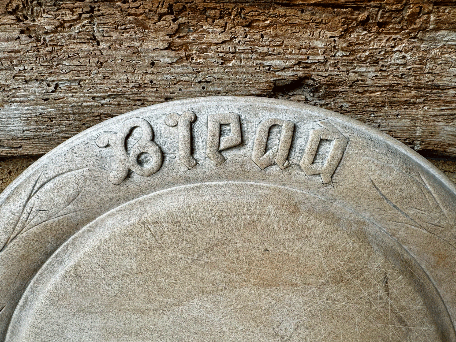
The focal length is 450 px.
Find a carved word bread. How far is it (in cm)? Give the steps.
Position in the image: (222, 145)
Opposite edges: (96, 143), (345, 145)
Span in the image = √((345 − 96)² + (145 − 143)²) = 249 px
Actual span ≈ 11.3 cm
Depth = focal length × actual span / span in the image = 450 × 11.3 / 249 = 20.4 cm
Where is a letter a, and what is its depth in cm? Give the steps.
Position in the image: (276, 151)
Opposite edges: (263, 169), (280, 119)
Span in the image = √((280 − 263)² + (169 − 119)²) = 53 px
Actual span ≈ 2.4 cm
Depth = focal length × actual span / span in the image = 450 × 2.4 / 53 = 20.4 cm
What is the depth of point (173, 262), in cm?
20.7
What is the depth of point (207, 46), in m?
0.224
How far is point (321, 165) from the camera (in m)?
0.202
